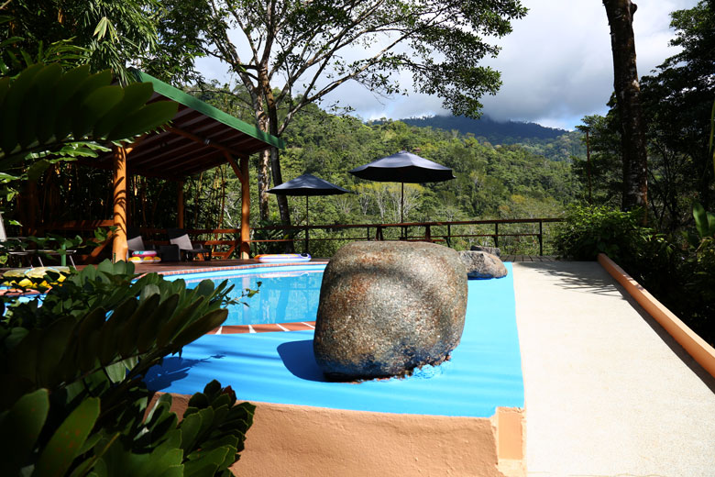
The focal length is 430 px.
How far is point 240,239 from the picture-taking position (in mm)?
9258

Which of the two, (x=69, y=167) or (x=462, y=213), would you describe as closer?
(x=69, y=167)

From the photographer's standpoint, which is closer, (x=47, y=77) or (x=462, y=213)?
(x=47, y=77)

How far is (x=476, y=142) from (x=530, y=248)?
52.2ft

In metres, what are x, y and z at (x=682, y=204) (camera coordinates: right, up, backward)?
(13.00, 1.37, -17.11)

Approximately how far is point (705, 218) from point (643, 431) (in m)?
2.39

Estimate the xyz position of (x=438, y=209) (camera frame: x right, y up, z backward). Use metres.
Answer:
(6.75, 2.40, -35.59)

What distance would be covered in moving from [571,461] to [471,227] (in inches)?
1449

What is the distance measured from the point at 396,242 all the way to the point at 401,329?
59 cm

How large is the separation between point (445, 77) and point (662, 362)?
37.4ft

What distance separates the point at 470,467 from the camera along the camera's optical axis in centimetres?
164

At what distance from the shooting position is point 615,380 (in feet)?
8.74

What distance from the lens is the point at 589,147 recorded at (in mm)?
20906

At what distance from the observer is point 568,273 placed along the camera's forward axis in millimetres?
6238

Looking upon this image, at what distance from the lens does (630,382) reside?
2.62 metres

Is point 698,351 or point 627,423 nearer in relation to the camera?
point 627,423

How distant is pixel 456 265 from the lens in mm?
2527

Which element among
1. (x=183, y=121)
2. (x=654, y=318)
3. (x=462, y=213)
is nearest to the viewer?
(x=654, y=318)

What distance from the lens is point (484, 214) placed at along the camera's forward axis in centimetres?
3775

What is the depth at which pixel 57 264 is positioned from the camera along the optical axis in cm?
602

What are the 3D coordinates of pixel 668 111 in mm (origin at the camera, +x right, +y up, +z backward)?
(9325, 3804, -12820)

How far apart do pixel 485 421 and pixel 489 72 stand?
12303mm

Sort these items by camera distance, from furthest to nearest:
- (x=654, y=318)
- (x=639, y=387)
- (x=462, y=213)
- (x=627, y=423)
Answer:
(x=462, y=213) → (x=654, y=318) → (x=639, y=387) → (x=627, y=423)
